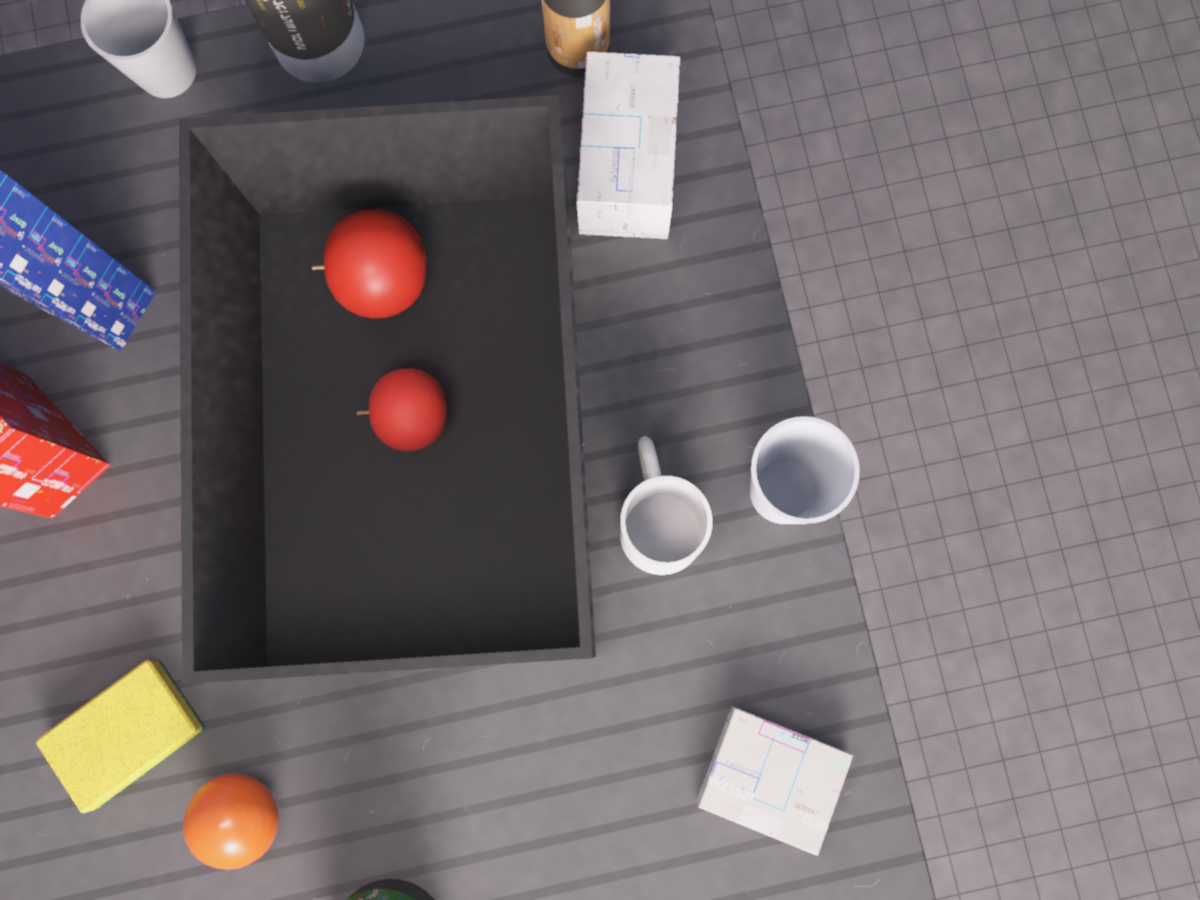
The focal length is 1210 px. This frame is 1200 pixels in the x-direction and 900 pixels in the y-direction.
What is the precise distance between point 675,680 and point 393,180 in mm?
443

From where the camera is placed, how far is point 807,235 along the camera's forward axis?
1.819 metres

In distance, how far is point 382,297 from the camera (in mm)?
915

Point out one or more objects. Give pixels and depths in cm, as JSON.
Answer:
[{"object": "ball", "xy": [231, 821], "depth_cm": 85.5}]

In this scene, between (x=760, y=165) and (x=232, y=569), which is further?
(x=760, y=165)

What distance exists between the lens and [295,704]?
932mm

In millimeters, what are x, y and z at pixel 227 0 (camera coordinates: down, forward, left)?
(-699, 1890, 580)

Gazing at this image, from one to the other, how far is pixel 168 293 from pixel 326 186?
0.164 meters

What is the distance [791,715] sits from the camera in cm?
92.7

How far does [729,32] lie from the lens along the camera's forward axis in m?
1.873

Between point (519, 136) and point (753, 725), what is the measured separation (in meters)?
0.463

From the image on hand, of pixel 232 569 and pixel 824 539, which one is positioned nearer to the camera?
pixel 232 569

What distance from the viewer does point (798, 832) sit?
88.6cm

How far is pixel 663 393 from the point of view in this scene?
0.969 meters

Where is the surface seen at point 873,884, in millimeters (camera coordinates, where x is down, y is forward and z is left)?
(324, 907, -204)

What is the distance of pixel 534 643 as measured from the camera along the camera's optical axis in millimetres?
935

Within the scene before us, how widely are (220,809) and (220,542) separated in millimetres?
191
